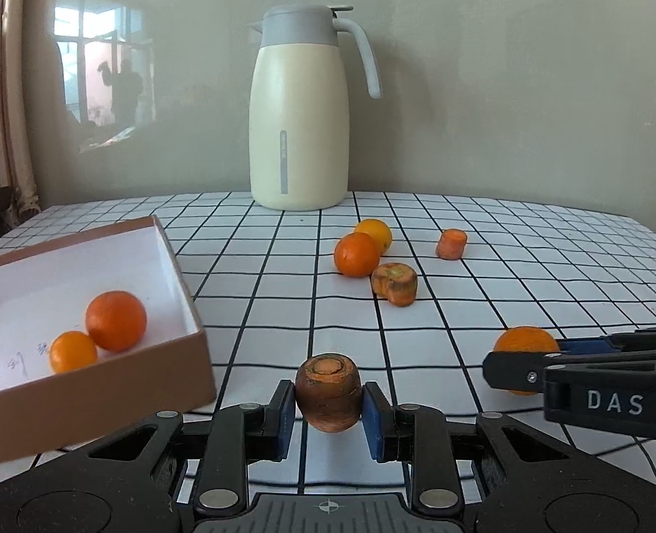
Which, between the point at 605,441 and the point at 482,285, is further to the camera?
the point at 482,285

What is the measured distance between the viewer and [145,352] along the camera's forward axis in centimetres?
15.1

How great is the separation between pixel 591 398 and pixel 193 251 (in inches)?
14.01

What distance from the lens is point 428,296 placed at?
292mm

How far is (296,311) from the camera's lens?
269mm

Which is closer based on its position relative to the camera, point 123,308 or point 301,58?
point 123,308

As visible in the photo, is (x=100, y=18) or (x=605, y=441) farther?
(x=100, y=18)

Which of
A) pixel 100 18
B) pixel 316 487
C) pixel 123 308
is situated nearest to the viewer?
pixel 316 487

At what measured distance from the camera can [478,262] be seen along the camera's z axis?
354mm

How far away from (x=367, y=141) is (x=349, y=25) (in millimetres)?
206

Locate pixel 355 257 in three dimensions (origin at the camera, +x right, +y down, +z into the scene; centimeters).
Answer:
(2.2, -0.7, 30.3)

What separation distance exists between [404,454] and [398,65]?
571 millimetres

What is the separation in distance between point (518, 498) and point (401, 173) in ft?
1.903

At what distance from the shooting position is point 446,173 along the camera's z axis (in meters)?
0.590

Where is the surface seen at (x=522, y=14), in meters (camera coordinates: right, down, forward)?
(0.325, -0.437, 0.465)

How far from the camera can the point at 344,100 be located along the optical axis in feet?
1.489

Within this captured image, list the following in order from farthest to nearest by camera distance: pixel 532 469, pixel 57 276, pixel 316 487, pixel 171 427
pixel 57 276 > pixel 316 487 > pixel 171 427 > pixel 532 469

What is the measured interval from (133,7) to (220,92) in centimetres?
24.7

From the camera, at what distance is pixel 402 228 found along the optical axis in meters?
0.433

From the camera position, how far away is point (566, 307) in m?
0.276

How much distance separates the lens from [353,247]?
0.306 meters

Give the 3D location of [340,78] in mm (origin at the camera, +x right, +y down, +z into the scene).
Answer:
(16, -241, 438)

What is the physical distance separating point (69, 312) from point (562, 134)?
751 millimetres
